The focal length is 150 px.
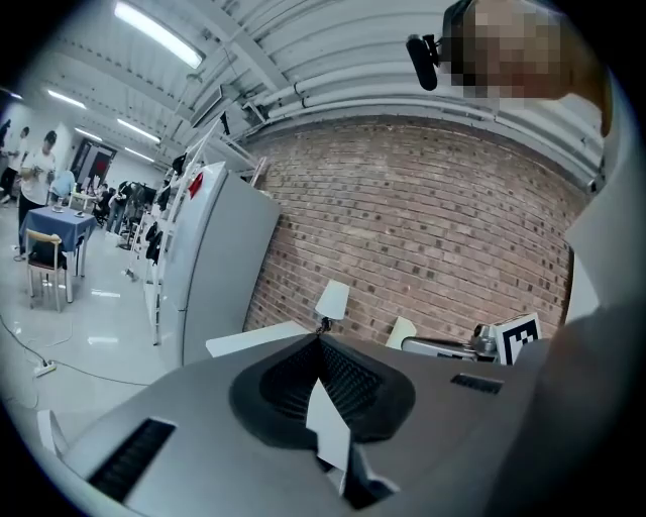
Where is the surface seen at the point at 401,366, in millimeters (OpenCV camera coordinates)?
(40, 54, 62)

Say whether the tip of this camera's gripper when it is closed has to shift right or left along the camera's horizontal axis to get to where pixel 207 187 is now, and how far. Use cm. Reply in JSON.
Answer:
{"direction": "left", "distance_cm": 64.1}

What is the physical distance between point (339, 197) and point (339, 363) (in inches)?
42.68

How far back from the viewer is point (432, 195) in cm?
76.9

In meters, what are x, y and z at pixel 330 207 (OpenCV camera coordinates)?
(0.065, -0.362, 1.055)

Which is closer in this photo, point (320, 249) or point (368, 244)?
point (368, 244)

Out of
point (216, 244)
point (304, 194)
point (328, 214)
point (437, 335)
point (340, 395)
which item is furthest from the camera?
point (304, 194)

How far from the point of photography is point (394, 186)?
881mm

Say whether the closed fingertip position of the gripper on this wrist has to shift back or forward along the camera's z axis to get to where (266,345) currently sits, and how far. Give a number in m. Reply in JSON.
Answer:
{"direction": "back", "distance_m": 0.023}

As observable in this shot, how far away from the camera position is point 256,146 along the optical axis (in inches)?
67.37

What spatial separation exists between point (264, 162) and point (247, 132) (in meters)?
0.918

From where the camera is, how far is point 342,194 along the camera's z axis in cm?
103.1

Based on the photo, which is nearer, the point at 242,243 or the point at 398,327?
the point at 398,327

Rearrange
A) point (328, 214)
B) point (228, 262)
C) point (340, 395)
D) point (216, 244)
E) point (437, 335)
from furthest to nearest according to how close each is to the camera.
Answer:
point (328, 214)
point (228, 262)
point (216, 244)
point (437, 335)
point (340, 395)

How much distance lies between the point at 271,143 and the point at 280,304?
1.853 m

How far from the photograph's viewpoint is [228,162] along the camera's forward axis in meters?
1.376

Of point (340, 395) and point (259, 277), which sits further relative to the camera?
point (259, 277)

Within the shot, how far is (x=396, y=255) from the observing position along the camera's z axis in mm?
819

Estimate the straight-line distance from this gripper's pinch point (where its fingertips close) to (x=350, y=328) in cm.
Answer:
85.0

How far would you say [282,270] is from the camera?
1.145m

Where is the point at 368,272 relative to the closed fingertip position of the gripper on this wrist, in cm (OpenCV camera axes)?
(27.1, 2.9, 76.1)

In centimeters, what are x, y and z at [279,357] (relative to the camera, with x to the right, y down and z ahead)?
(-2.3, 5.4, 7.2)

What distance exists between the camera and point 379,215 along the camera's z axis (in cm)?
89.8

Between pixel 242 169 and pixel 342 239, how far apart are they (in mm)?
1490

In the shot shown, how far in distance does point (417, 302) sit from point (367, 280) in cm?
30.3

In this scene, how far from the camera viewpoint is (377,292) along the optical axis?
832mm

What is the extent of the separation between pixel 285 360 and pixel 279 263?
3.743 feet
